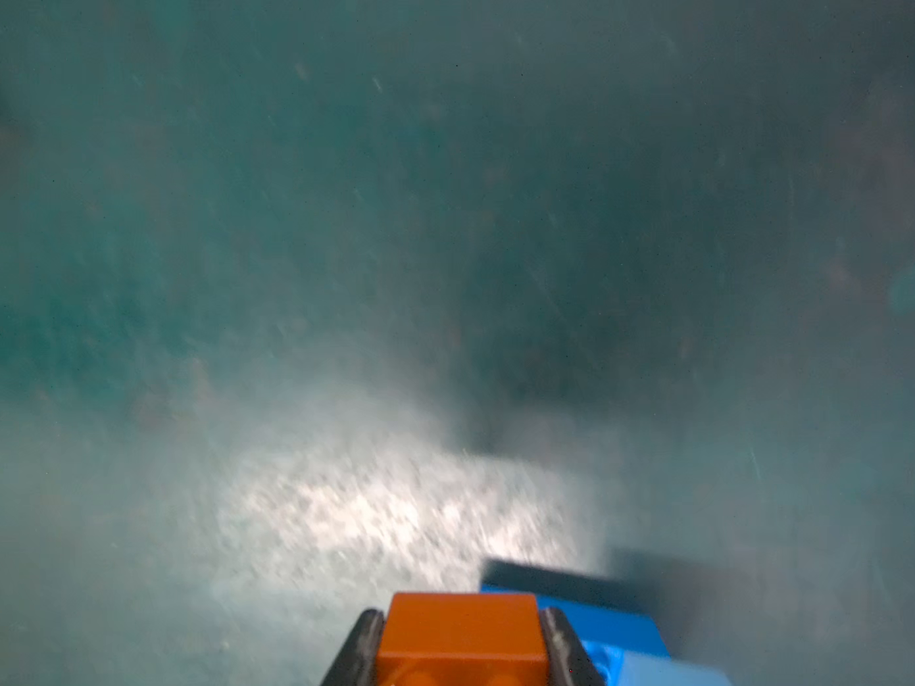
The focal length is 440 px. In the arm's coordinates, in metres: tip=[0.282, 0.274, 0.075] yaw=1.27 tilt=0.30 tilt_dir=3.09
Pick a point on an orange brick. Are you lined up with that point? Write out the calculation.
Orange brick: pixel (461, 672)
Spot straight below the gripper: (446, 642)
Gap right in the picture ≈ 0.004 m
Gap up in the picture ≈ 0.011 m (as if seen from straight overhead; perspective puts the point's pixel below the landing spot)
Picture right, in the arm's axes = (cos(yaw), sin(yaw)) = (cos(1.27), sin(1.27)) = (0.296, 0.955)
Picture up, in the arm's axes = (-sin(yaw), cos(yaw)) = (-0.955, 0.296)
Move = gap right × picture right + gap up × picture up = 0.004 × (0.296, 0.955) + 0.011 × (-0.955, 0.296) = (-0.009, 0.007) m
Target = tip + move = (0.282, 0.274) + (-0.009, 0.007) = (0.273, 0.281) m
Distance to move = √((-0.009)² + 0.007²) = 0.011 m
Lined up (within 0.02 m)? 0.011 < 0.02, so yes
